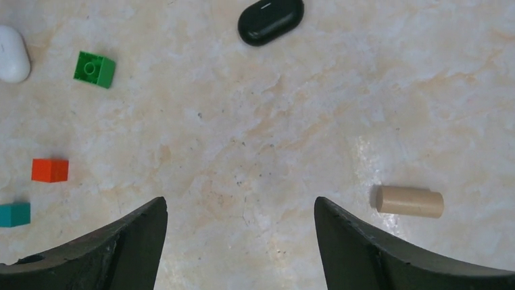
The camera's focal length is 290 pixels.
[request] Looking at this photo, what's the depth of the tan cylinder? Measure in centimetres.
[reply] 25.5 centimetres
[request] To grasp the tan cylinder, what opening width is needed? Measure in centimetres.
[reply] 2.5 centimetres
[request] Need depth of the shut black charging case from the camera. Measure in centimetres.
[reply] 27.5 centimetres
